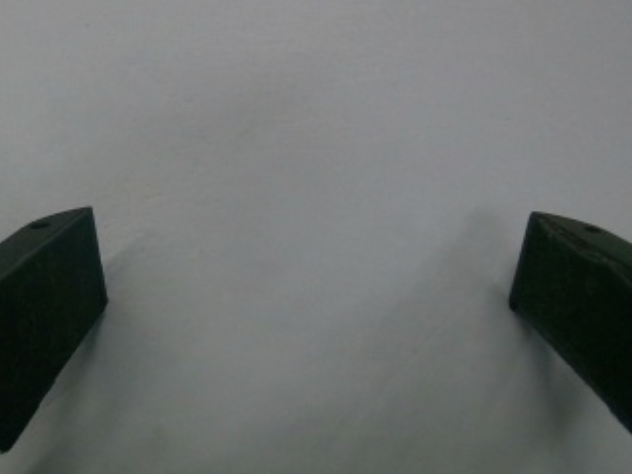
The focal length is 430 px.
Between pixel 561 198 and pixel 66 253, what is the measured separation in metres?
0.119

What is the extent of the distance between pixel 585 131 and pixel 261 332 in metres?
0.108

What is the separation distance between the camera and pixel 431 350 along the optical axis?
3.85 inches

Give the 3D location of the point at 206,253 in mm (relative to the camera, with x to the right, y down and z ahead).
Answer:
(-27, 4, 102)

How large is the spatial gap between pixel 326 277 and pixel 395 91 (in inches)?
2.44

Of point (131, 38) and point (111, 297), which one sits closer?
point (111, 297)

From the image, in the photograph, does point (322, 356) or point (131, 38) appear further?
point (131, 38)

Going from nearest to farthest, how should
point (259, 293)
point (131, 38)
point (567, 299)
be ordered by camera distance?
1. point (567, 299)
2. point (259, 293)
3. point (131, 38)

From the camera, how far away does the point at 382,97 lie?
0.127 m

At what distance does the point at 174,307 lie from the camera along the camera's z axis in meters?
0.096

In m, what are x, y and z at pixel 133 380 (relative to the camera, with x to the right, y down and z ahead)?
(-0.039, 0.031, 0.089)

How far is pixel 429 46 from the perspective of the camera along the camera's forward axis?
0.137 metres

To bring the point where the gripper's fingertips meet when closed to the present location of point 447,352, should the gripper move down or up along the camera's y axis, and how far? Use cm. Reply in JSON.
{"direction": "down", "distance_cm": 2.4}

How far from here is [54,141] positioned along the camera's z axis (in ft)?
0.361

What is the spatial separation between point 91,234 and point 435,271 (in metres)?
0.077

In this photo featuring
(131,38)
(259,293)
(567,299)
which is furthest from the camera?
(131,38)

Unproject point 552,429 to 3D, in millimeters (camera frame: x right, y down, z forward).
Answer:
(49, 40, 94)

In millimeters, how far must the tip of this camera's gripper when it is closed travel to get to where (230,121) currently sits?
43

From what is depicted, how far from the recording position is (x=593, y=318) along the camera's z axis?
73 mm

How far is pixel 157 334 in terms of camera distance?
9.3cm

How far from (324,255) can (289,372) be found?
29 millimetres

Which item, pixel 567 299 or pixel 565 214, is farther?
pixel 565 214

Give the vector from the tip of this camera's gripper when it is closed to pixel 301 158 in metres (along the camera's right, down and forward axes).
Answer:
(-0.005, -0.023, 0.003)

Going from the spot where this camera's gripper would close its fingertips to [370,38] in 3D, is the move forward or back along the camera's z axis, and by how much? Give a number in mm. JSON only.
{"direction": "forward", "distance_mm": 24}

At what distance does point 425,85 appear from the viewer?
0.130 m

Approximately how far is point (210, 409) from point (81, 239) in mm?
43

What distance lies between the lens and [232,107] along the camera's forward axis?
0.394 feet
